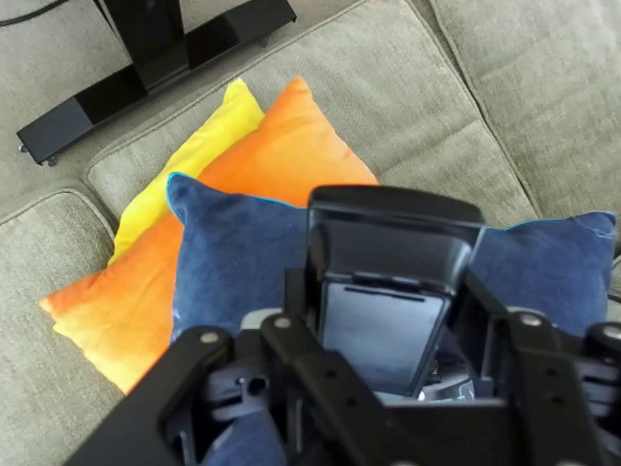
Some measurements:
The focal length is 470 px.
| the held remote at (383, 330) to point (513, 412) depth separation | 5.8 cm |
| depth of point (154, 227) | 50.7 cm |
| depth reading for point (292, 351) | 11.0 cm |
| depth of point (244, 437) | 35.8 cm |
